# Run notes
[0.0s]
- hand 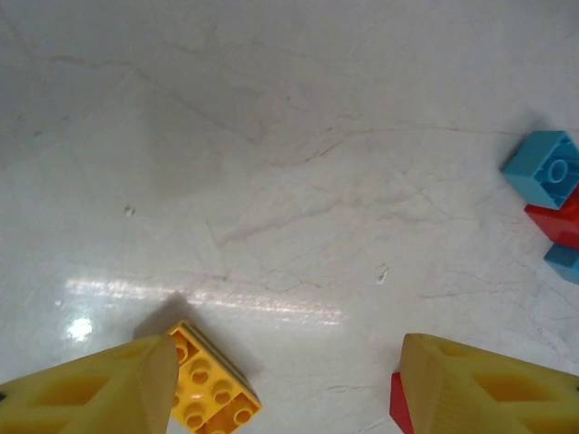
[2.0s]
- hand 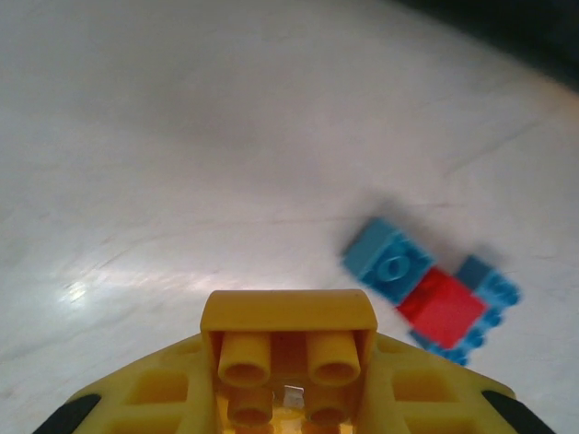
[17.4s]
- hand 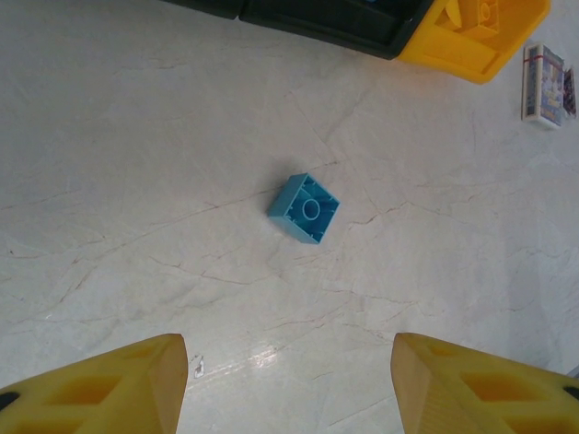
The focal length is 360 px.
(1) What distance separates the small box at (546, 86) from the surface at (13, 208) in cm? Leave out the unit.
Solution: 50.5
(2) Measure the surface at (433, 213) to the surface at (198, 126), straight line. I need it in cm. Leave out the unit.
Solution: 21.9
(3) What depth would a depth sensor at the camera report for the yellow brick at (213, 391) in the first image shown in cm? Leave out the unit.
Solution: 16.5
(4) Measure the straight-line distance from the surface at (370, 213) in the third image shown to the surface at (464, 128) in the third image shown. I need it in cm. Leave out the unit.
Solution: 15.3
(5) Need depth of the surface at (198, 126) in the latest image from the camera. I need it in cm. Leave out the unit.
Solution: 20.4
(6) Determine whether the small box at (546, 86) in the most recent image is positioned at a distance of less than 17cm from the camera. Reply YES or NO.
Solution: NO
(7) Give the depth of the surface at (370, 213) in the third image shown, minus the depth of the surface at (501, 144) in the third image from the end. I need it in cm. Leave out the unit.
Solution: 6.7
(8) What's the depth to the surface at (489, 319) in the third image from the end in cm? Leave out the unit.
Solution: 24.0
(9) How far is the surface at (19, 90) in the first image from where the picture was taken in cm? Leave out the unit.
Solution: 13.5
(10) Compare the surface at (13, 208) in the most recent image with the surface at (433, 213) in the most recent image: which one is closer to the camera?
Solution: surface at (13, 208) in the most recent image
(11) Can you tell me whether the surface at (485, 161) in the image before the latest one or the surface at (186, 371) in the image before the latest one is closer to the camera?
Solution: surface at (186, 371) in the image before the latest one
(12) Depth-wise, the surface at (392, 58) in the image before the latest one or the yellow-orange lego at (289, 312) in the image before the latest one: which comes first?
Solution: yellow-orange lego at (289, 312) in the image before the latest one
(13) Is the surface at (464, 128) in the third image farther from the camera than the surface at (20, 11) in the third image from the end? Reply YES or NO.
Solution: YES
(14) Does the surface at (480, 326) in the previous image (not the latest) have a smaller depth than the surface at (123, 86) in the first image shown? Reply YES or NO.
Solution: NO
